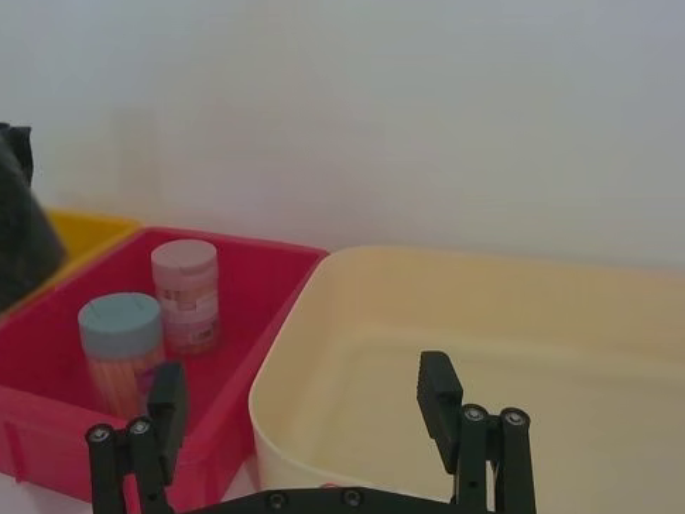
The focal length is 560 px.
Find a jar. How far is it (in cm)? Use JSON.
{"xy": [185, 263], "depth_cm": 40.0}
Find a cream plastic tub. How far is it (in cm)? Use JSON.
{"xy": [615, 357], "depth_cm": 41.0}
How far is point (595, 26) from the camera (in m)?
0.39
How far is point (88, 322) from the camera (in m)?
0.33
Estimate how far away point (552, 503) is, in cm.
30.9
